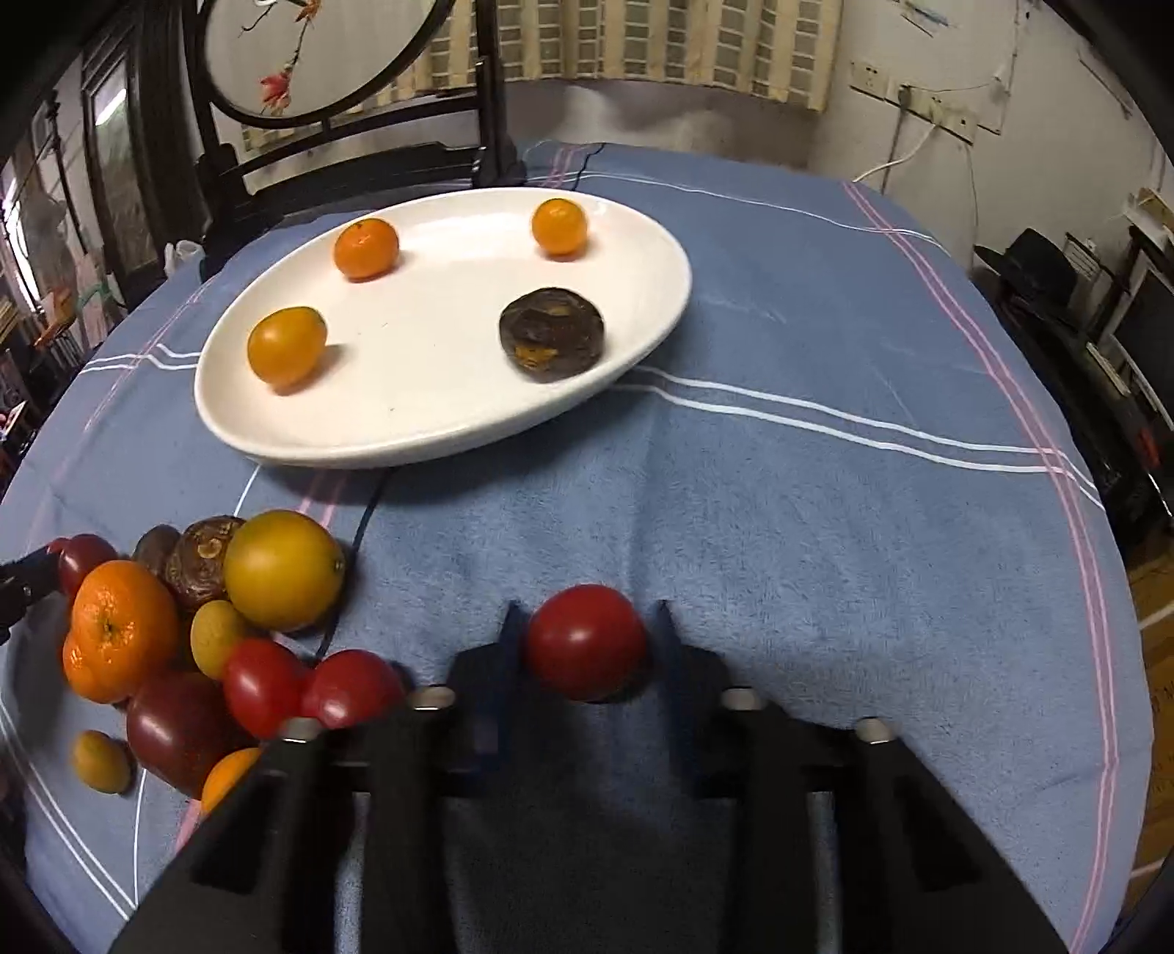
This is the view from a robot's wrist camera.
1. If the robot picked up the dark brown wrinkled fruit near (552, 332), which horizontal direction would it need to carry it to reach the small orange near (365, 249)?
left
2. So the gripper opens to 2 inches. Is the red tomato near (585, 637) too wide for it? True or false?
False
3. Which way must the red tomato near (585, 637) move to reach the small orange near (365, 249), left or right?
left
4. Hey, how would you shift the dark brown wrinkled fruit near (552, 332) so it ends up where the white plate near (417, 382) is? Use the camera's left/right, up/down and forward/back. Use inches. Use signs: + is right and up and forward.
(-2.4, -0.5, 0.7)
